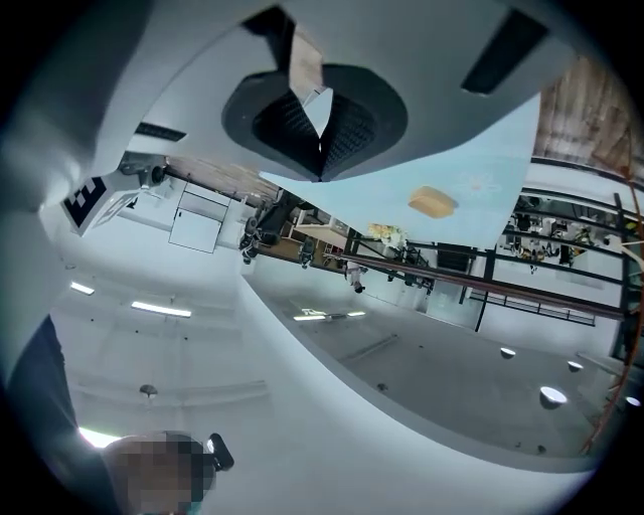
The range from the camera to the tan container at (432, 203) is fifty-two centimetres.
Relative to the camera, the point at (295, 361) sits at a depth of one hundred seventy-two centimetres.
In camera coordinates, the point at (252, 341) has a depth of two hundred seventy-three centimetres.
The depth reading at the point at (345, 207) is eighty-seven centimetres.
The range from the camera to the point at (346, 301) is six hundred seventy-five centimetres.
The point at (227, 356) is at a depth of two hundred forty centimetres.
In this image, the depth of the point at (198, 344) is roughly two hundred thirty-three centimetres.
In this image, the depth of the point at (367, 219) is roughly ninety-six centimetres.
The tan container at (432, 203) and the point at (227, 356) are three hundred seventy-four centimetres apart.
